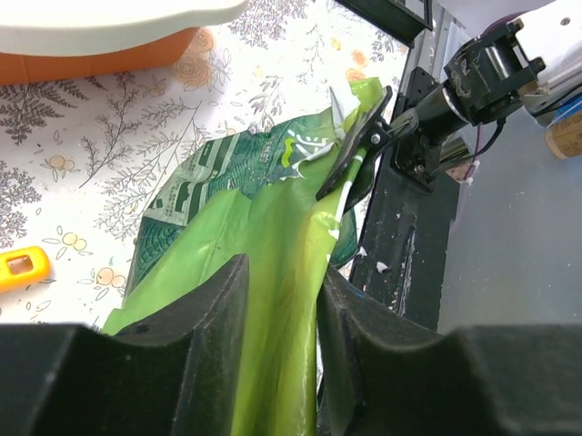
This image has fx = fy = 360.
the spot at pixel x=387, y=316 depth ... 85 mm
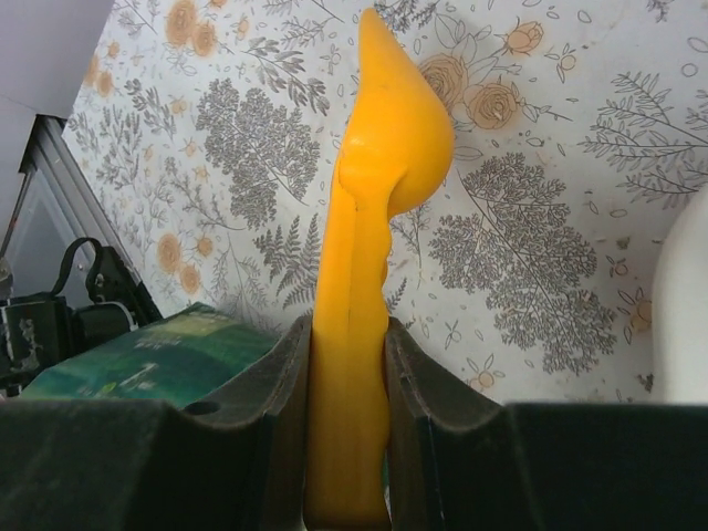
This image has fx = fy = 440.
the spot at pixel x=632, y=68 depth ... 219 mm
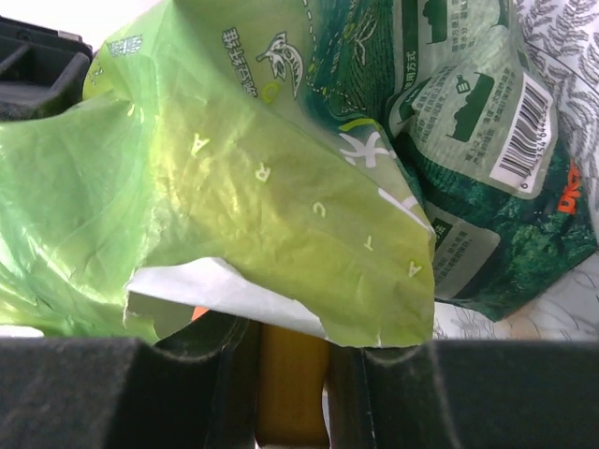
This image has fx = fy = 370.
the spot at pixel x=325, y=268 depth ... 83 mm
